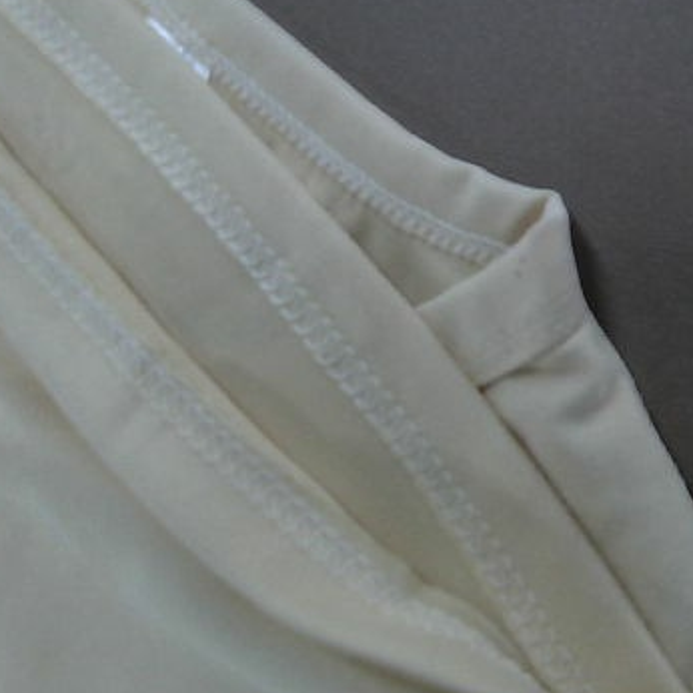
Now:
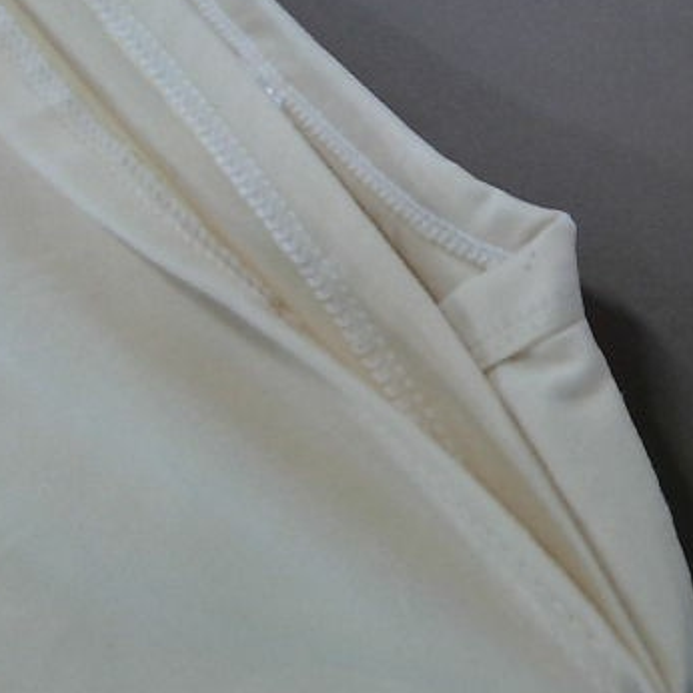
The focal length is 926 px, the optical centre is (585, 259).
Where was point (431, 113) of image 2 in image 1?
[387, 81]
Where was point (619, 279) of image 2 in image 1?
[626, 288]
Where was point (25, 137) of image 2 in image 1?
out of view
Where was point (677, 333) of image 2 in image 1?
out of view
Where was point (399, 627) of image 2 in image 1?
out of view
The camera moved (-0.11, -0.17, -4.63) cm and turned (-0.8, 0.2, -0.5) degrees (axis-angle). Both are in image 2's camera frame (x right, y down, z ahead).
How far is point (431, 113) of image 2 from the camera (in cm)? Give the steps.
In image 1: (387, 81)
Lens distortion: small
With the camera's turn undone = (387, 81) rotated by (0.8, -0.2, 0.5) degrees = (385, 66)
Shift in y = 66 − 113 = -47 px
Pixels from centre = 66 − 259 = -193 px
Depth = (focal length × move down − pixels from centre × move ahead) ÷ shift = (926 × (-0.17) − (-193) × (-4.63)) ÷ (-47) = (-157.42 − 893.59) ÷ (-47) = -1051.01 ÷ (-47) = 22.4 cm
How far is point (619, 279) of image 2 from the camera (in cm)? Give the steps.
In image 1: (626, 288)
Lens distortion: small
With the camera's turn undone = (626, 288) rotated by (0.8, -0.2, 0.5) degrees = (623, 275)
Shift in x = 623 − 619 = 4 px, too small to triangulate
Estimated depth ≈ 20.8 cm
